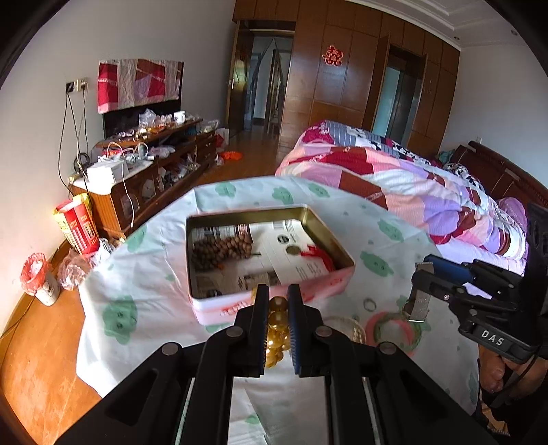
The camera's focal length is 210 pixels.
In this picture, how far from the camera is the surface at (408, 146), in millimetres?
2458 mm
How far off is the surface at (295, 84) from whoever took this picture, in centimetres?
243.5 cm
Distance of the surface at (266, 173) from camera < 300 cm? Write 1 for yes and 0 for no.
1
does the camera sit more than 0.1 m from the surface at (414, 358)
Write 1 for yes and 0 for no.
1
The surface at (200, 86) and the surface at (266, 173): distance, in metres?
1.334 m
